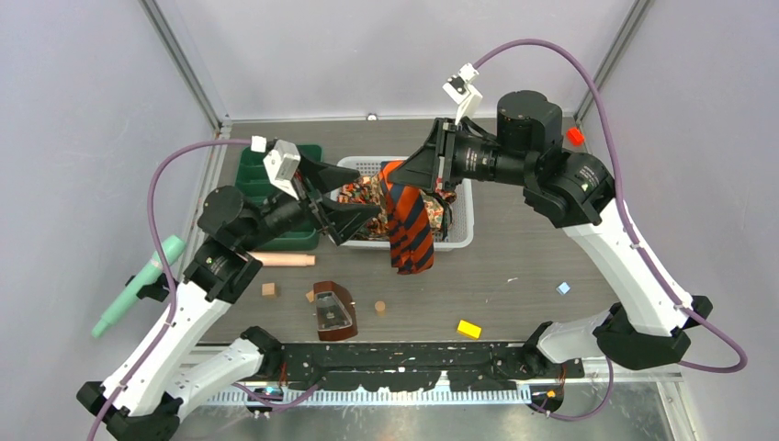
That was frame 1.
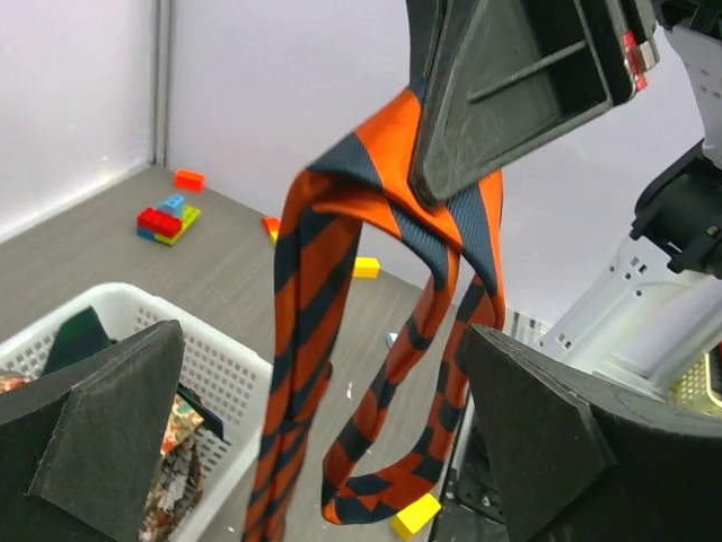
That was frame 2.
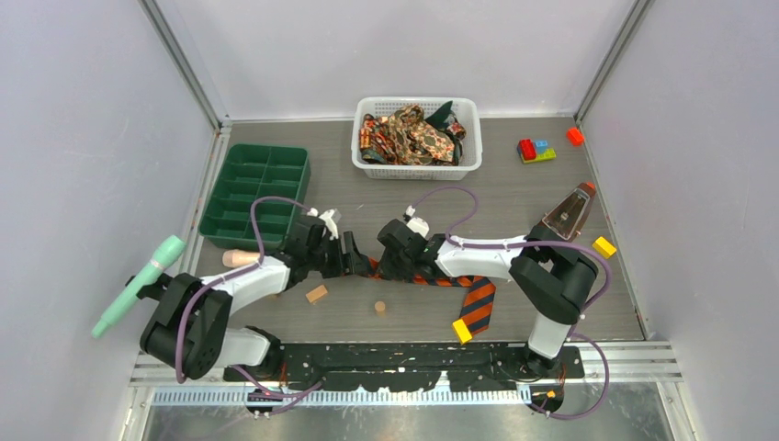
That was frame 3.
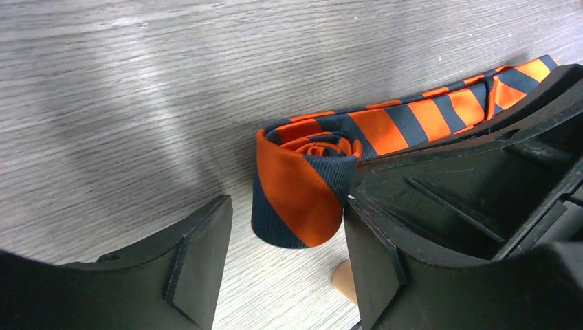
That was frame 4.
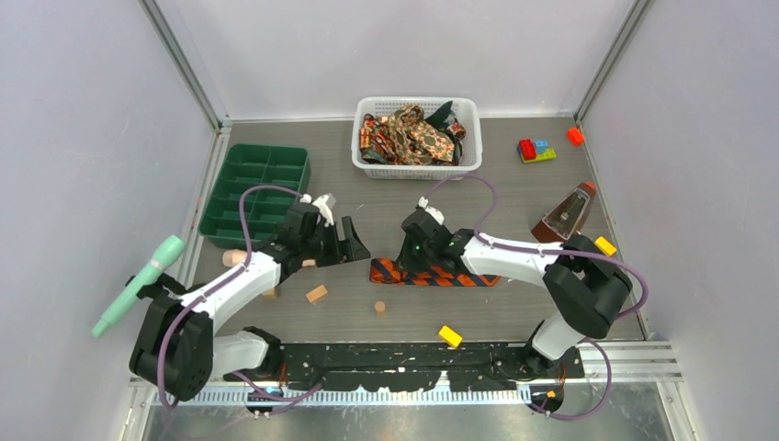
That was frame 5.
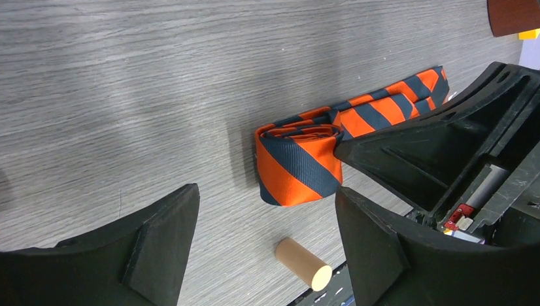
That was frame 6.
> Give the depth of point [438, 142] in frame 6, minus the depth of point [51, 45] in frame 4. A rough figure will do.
8 cm.
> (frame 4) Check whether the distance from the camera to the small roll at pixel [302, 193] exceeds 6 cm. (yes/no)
Yes.
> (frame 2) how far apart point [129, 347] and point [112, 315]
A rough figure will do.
49 cm.
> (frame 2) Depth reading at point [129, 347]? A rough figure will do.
12 cm.
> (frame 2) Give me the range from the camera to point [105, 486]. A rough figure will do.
10 cm.
